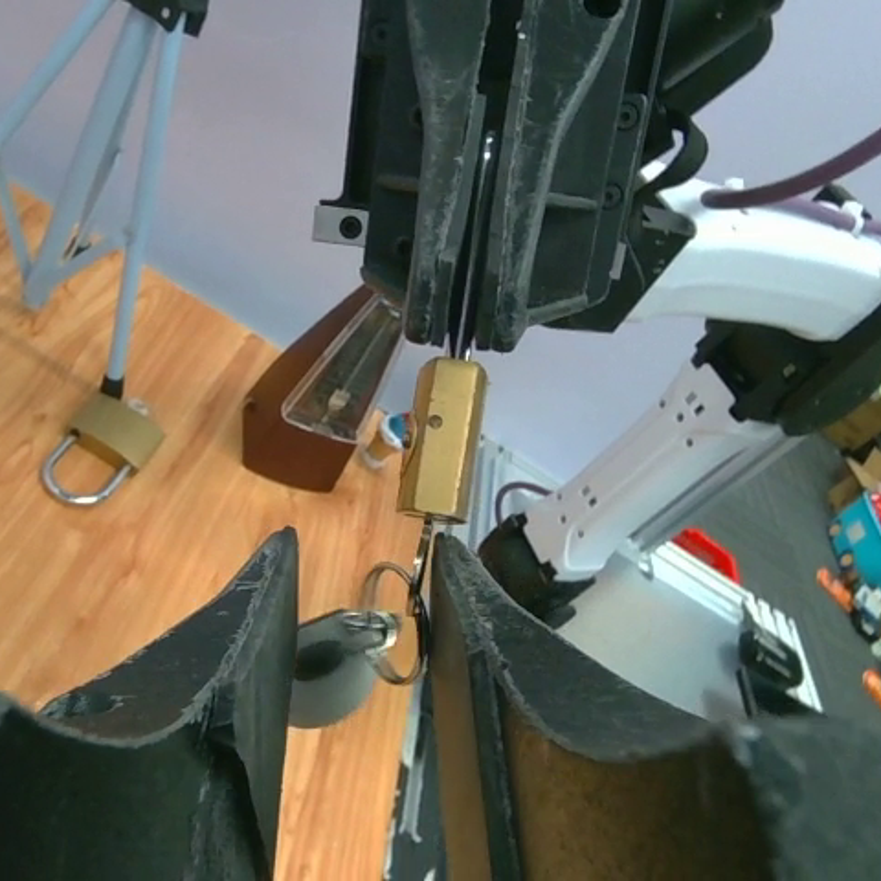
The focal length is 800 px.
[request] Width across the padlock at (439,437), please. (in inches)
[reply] About 0.4 in, judging by the image.
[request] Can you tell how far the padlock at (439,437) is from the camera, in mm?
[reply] It's roughly 131 mm from the lens.
